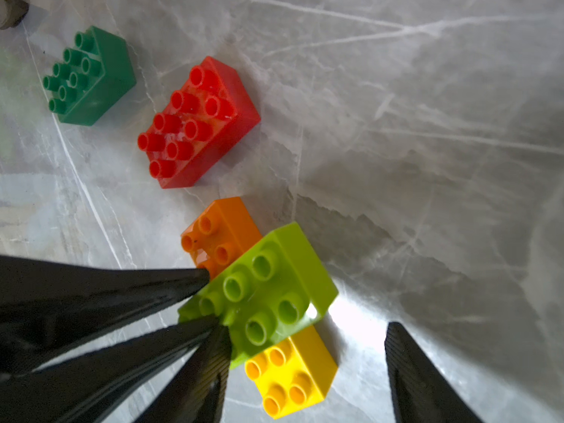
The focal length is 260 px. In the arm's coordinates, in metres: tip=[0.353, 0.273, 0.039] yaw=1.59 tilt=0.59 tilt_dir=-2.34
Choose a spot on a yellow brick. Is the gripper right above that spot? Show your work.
Yellow brick: pixel (294, 382)
Where the gripper would land: (330, 302)
Error right in the picture ≈ -0.008 m
Error up in the picture ≈ -0.026 m
Picture right, in the arm's axes = (cos(yaw), sin(yaw)) = (cos(1.59), sin(1.59)) = (-0.019, 1.000)
Picture up, in the arm's axes = (-sin(yaw), cos(yaw)) = (-1.000, -0.019)
Move = error right × picture right + error up × picture up = -0.008 × (-0.019, 1.000) + (-0.026) × (-1.000, -0.019) = (0.026, -0.008) m
Goal = tip + move = (0.353, 0.273) + (0.026, -0.008) = (0.379, 0.265) m
Distance to move = √(0.026² + (-0.008)²) = 0.027 m
Lined up (within 0.02 m)? 0.027 ≥ 0.02, so no
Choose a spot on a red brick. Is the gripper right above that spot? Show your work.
Red brick: pixel (198, 121)
Where the gripper would land: (330, 302)
Error right in the picture ≈ -0.059 m
Error up in the picture ≈ 0.081 m
Picture right, in the arm's axes = (cos(yaw), sin(yaw)) = (cos(1.59), sin(1.59)) = (-0.019, 1.000)
Picture up, in the arm's axes = (-sin(yaw), cos(yaw)) = (-1.000, -0.019)
Move = error right × picture right + error up × picture up = -0.059 × (-0.019, 1.000) + 0.081 × (-1.000, -0.019) = (-0.080, -0.061) m
Goal = tip + move = (0.353, 0.273) + (-0.080, -0.061) = (0.273, 0.212) m
Distance to move = √((-0.080)² + (-0.061)²) = 0.101 m
Lined up (within 0.02 m)? 0.101 ≥ 0.02, so no
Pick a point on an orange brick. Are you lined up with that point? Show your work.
Orange brick: pixel (223, 224)
Where the gripper would land: (330, 302)
Error right in the picture ≈ -0.047 m
Error up in the picture ≈ 0.035 m
Picture right, in the arm's axes = (cos(yaw), sin(yaw)) = (cos(1.59), sin(1.59)) = (-0.019, 1.000)
Picture up, in the arm's axes = (-sin(yaw), cos(yaw)) = (-1.000, -0.019)
Move = error right × picture right + error up × picture up = -0.047 × (-0.019, 1.000) + 0.035 × (-1.000, -0.019) = (-0.034, -0.048) m
Goal = tip + move = (0.353, 0.273) + (-0.034, -0.048) = (0.319, 0.225) m
Distance to move = √((-0.034)² + (-0.048)²) = 0.059 m
Lined up (within 0.02 m)? 0.059 ≥ 0.02, so no
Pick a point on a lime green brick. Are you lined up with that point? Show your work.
Lime green brick: pixel (274, 283)
Where the gripper would land: (330, 302)
Error right in the picture ≈ -0.008 m
Error up in the picture ≈ 0.021 m
Picture right, in the arm's axes = (cos(yaw), sin(yaw)) = (cos(1.59), sin(1.59)) = (-0.019, 1.000)
Picture up, in the arm's axes = (-sin(yaw), cos(yaw)) = (-1.000, -0.019)
Move = error right × picture right + error up × picture up = -0.008 × (-0.019, 1.000) + 0.021 × (-1.000, -0.019) = (-0.021, -0.008) m
Goal = tip + move = (0.353, 0.273) + (-0.021, -0.008) = (0.332, 0.265) m
Distance to move = √((-0.021)² + (-0.008)²) = 0.022 m
Lined up (within 0.02 m)? 0.022 ≥ 0.02, so no
